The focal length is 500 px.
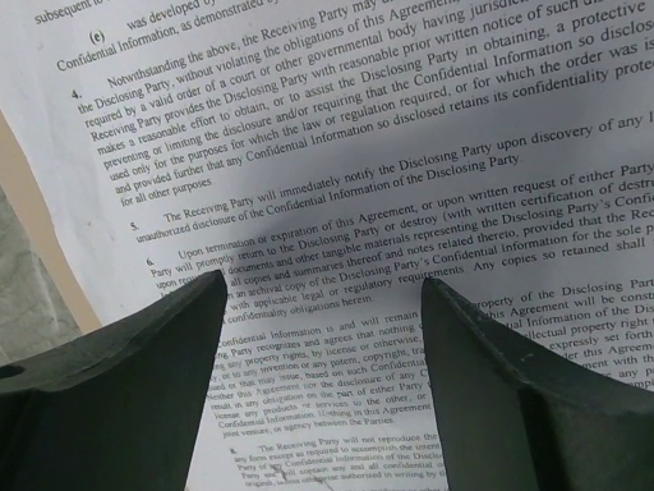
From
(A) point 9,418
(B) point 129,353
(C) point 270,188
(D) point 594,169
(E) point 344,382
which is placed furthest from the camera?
(E) point 344,382

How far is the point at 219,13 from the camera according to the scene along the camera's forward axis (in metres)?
0.131

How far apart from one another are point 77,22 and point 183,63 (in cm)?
3.3

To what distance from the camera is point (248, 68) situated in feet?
0.444

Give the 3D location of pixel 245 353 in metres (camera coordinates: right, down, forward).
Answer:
(-0.028, 0.037, 0.176)

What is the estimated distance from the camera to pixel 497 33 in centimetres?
11.9

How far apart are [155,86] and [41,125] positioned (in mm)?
39

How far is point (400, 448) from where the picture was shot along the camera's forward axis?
17.9cm

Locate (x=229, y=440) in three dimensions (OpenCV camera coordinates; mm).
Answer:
(-37, 75, 195)

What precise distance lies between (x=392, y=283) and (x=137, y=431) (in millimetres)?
85

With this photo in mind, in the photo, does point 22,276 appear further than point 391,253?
Yes

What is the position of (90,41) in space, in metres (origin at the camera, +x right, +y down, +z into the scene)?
(-0.068, -0.058, 0.141)

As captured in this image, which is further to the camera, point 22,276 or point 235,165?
point 22,276

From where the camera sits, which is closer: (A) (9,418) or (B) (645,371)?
(A) (9,418)

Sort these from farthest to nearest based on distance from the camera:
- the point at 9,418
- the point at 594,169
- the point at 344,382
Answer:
1. the point at 344,382
2. the point at 594,169
3. the point at 9,418

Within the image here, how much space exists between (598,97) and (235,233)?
10.8cm

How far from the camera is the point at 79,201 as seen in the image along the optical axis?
0.162m

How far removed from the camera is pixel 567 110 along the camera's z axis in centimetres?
12.3

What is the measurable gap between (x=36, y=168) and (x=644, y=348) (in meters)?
0.194

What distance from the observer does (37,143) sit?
154mm

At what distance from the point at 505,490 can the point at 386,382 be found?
0.093 metres

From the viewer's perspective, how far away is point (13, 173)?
0.162 m

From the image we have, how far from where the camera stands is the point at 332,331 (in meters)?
0.164
